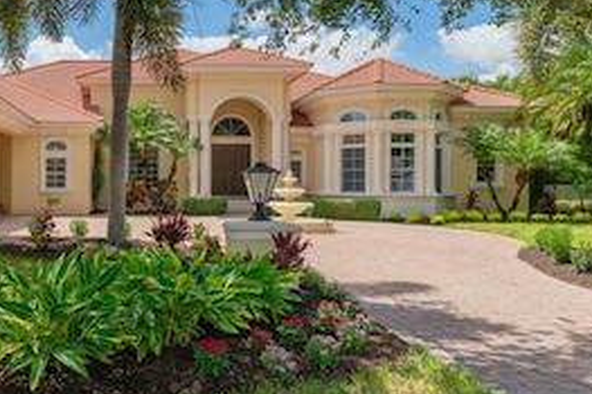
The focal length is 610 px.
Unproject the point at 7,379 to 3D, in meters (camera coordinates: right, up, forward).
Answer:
(-2.08, -1.33, 4.12)

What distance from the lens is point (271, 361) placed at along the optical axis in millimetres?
5247

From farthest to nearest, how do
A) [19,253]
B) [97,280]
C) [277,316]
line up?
[19,253] → [277,316] → [97,280]

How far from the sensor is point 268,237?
874cm

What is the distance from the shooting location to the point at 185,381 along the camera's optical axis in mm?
4752

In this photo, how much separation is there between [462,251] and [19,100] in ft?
50.7

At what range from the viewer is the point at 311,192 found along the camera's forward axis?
86.8ft

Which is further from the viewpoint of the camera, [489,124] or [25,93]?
[489,124]

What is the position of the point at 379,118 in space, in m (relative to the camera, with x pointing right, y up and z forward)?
(2.81, 3.01, 24.22)

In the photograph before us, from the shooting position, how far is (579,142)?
26496mm

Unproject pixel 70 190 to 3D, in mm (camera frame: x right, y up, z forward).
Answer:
(-8116, 220, 20757)

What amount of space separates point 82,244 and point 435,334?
723 centimetres

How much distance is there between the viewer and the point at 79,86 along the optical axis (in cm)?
2507

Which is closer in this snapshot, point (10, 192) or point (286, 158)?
point (10, 192)

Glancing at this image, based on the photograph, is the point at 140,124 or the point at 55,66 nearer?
the point at 140,124

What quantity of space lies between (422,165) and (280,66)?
641cm

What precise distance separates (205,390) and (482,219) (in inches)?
790

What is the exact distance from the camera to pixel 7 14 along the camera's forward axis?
10.6m

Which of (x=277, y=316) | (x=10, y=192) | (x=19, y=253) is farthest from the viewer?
(x=10, y=192)

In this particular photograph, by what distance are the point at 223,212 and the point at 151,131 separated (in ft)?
13.1

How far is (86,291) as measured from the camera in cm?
459

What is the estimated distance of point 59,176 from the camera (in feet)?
68.0

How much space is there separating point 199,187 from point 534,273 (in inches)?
547
